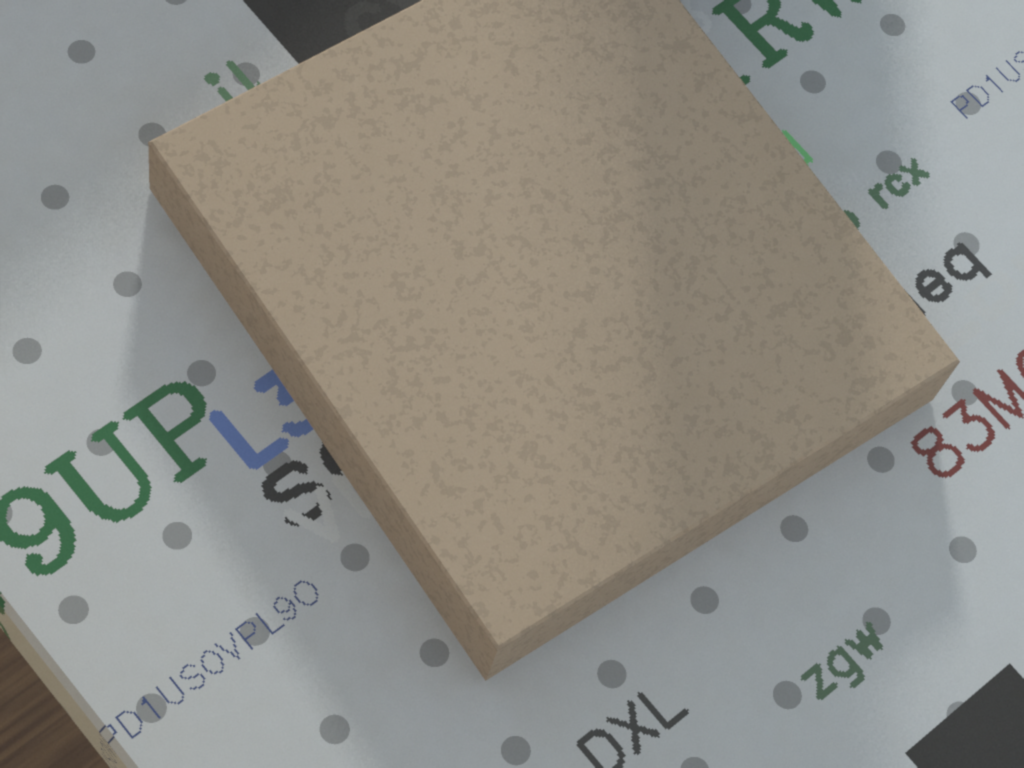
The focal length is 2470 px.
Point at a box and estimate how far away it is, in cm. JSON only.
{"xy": [545, 295], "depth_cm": 66.4}
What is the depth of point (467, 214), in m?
0.67
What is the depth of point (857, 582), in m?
0.67
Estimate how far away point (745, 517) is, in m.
0.68
